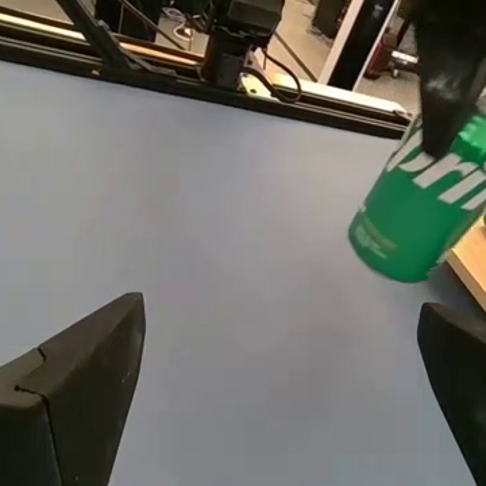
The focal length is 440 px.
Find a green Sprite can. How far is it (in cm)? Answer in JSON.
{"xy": [431, 195], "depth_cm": 24.5}
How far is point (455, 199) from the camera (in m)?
0.24
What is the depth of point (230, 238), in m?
0.39
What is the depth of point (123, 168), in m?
0.42
